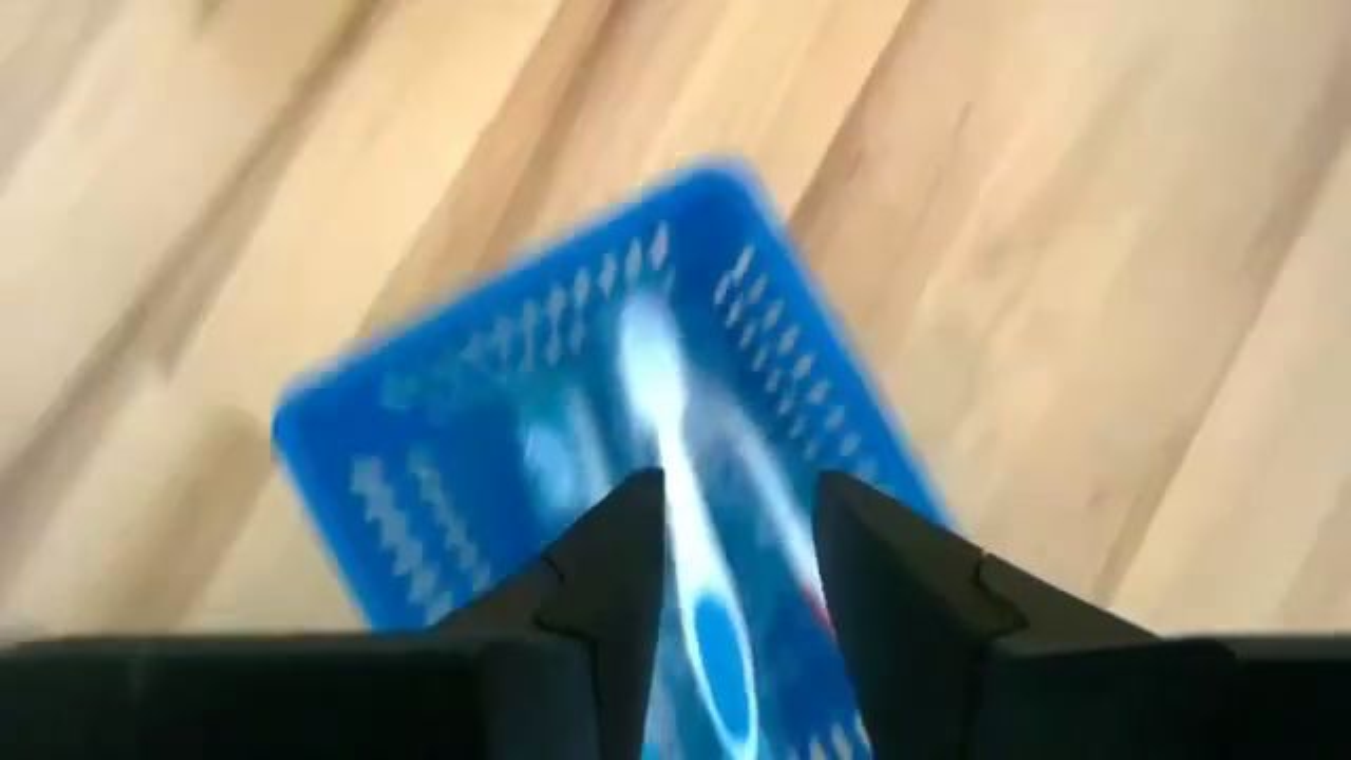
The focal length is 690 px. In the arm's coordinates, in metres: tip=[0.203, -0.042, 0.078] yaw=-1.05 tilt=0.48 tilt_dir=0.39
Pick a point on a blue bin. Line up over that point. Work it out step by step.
Blue bin: pixel (598, 473)
Spot straight below the gripper: (696, 490)
Offset right in the picture ≈ -0.028 m
Offset up in the picture ≈ 0.004 m
Picture right, in the arm's axes = (cos(yaw), sin(yaw)) = (cos(-1.05), sin(-1.05)) = (0.498, -0.867)
Picture up, in the arm's axes = (-sin(yaw), cos(yaw)) = (0.867, 0.498)
Move = offset right * picture right + offset up * picture up = -0.028 * (0.498, -0.867) + 0.004 * (0.867, 0.498) = (-0.010, 0.026) m
New position = tip + move = (0.203, -0.042) + (-0.010, 0.026) = (0.193, -0.016) m
Length of the move = sqrt((-0.010)^2 + 0.026^2) = 0.028 m
Already lined up (within 0.02 m)? 0.028 >= 0.02, so no
